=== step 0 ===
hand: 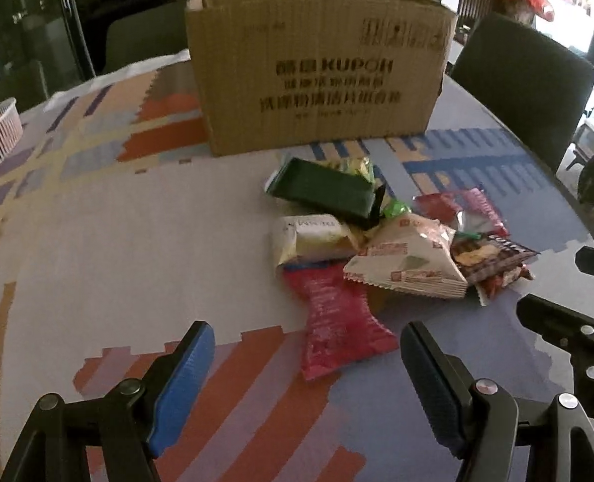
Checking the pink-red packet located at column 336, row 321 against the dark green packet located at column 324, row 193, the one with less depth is the pink-red packet.
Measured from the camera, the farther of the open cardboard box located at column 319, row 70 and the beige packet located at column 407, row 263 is the open cardboard box.
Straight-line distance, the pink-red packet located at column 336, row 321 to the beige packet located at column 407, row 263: 1.9in.
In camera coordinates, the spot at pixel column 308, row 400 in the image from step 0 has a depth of 6.3in.
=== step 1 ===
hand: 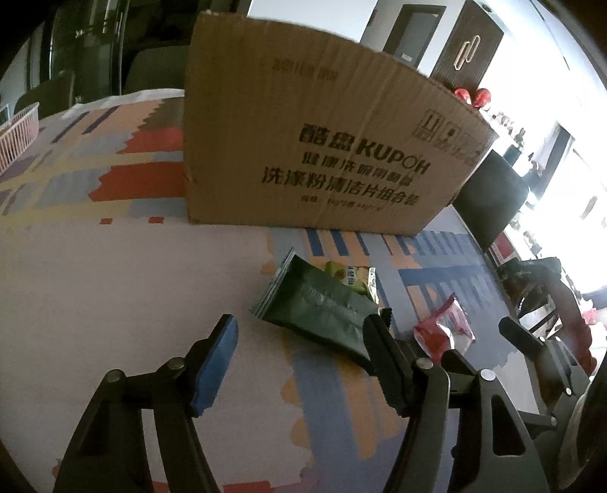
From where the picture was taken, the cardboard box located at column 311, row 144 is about 5.0in away.
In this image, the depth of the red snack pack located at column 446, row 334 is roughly 6.0in.
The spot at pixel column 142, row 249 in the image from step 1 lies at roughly 5.7in from the camera.
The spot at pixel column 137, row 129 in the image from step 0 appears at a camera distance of 13.6in.
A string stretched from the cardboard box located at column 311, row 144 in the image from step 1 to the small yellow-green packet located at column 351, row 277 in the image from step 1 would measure 3.7in.
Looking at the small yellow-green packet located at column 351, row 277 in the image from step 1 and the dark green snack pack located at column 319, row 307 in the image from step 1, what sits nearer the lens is the dark green snack pack.
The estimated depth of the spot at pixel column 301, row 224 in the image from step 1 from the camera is 7.5in.
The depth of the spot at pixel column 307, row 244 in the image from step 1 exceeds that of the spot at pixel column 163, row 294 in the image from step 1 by 2.3in.
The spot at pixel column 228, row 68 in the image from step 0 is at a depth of 8.5in.
